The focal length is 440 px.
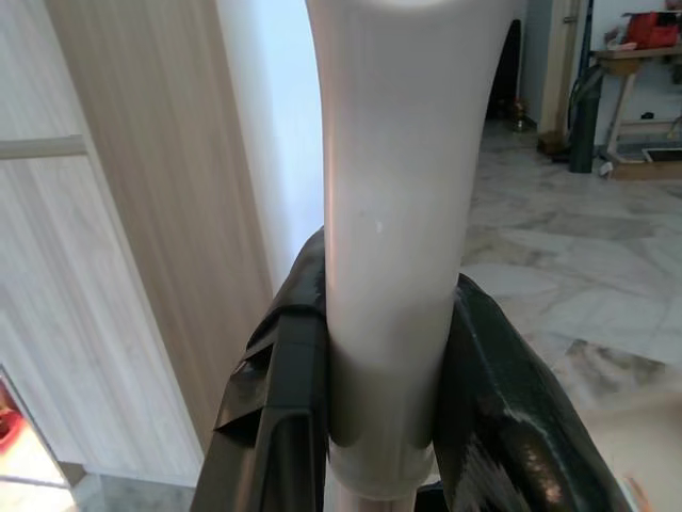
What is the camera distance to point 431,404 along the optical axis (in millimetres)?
73

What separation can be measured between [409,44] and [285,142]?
993 millimetres

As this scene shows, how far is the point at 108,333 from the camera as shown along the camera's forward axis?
75.0cm

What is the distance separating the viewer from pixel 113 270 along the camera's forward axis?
2.233ft

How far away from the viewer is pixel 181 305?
2.590 feet

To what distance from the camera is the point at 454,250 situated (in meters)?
0.062

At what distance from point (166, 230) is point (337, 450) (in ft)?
2.424

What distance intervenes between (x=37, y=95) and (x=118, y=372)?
0.484 meters

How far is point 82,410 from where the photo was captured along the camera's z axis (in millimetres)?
865

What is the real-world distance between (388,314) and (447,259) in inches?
0.45

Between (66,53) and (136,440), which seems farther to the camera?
(136,440)

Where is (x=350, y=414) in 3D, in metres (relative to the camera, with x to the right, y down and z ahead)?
(0.001, 0.027, 0.075)

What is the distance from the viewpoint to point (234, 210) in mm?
984

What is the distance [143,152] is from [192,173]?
0.139 metres

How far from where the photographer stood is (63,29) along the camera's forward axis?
54.1 cm

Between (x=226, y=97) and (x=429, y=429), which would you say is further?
(x=226, y=97)

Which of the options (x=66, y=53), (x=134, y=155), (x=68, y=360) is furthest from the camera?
(x=68, y=360)

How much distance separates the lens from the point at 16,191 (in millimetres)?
645

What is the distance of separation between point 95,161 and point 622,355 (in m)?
1.395

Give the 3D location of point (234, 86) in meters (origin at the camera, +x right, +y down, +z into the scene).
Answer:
(-0.250, -0.389, 0.980)

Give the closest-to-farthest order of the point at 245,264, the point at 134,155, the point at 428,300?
1. the point at 428,300
2. the point at 134,155
3. the point at 245,264

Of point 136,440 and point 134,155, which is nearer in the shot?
point 134,155

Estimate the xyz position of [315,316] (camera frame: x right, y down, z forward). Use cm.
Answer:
(-0.5, 1.0, 7.2)
